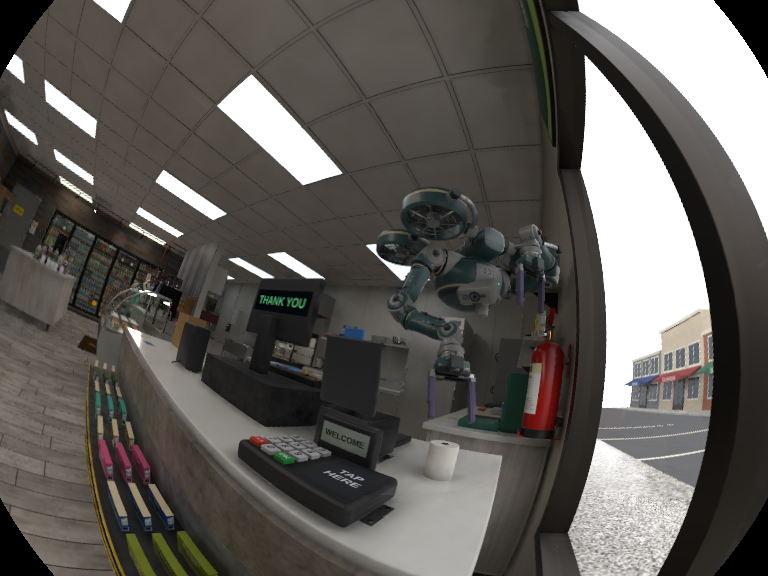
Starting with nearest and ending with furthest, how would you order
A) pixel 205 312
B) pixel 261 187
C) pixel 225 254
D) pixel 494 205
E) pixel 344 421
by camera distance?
pixel 344 421 → pixel 494 205 → pixel 261 187 → pixel 205 312 → pixel 225 254

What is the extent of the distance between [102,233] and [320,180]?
22.471ft

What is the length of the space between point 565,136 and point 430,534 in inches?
53.10

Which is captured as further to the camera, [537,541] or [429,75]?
[429,75]

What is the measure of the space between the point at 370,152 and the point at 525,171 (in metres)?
1.247

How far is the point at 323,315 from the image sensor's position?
5179mm

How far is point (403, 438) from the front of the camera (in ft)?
2.289

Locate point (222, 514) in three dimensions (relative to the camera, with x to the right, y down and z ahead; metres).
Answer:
(-0.257, 0.360, 0.251)

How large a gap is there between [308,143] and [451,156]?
1170 millimetres

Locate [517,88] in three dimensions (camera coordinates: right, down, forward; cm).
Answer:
(78.9, -117.8, 110.2)

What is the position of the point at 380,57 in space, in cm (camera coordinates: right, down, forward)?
(-2.0, -134.4, 112.5)

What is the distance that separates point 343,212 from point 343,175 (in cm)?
65.4

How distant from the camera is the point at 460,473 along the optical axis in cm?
48.2

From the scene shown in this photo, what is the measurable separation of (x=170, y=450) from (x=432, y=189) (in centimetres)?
101.6

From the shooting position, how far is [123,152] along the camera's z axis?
6.368 ft

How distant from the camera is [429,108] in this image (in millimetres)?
1433

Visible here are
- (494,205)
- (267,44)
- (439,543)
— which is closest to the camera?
(439,543)

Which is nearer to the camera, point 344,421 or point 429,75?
point 344,421

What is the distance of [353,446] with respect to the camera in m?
0.393

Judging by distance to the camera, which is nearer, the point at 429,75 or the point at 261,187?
the point at 429,75

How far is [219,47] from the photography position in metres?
0.989

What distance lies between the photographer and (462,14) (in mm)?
766

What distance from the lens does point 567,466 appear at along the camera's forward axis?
1.953 feet
